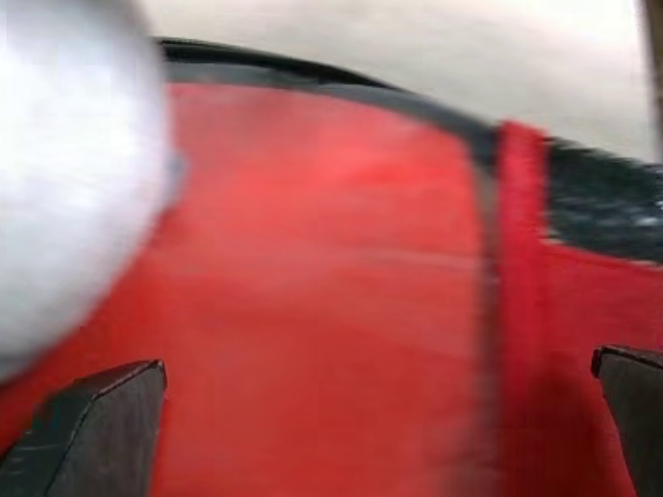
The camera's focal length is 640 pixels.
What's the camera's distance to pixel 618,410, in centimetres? 9.4 cm
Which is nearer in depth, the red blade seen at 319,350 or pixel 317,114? the red blade seen at 319,350
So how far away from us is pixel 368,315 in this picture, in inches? 4.6 in
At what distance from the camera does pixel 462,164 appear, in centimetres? 15.0 cm
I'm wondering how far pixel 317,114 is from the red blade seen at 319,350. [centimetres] 7.1 cm
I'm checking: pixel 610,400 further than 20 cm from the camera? no
